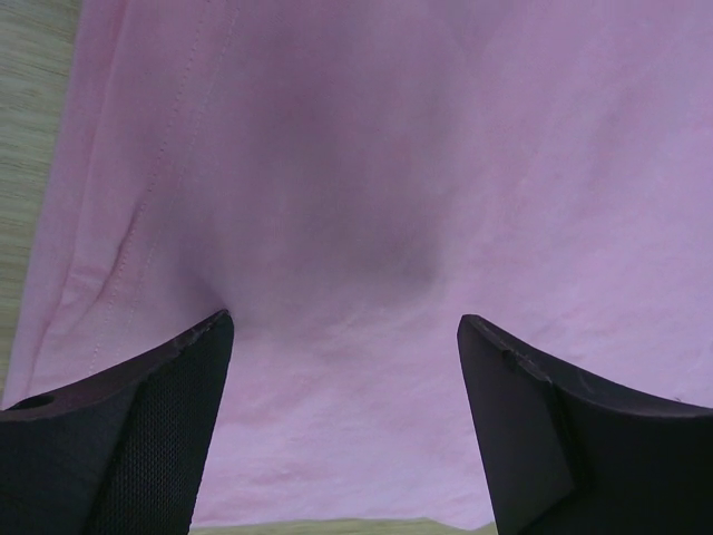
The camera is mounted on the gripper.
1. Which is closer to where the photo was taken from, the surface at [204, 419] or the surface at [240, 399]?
The surface at [204, 419]
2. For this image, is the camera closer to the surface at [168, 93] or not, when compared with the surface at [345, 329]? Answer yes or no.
Yes
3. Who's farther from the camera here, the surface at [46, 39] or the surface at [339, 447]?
The surface at [339, 447]
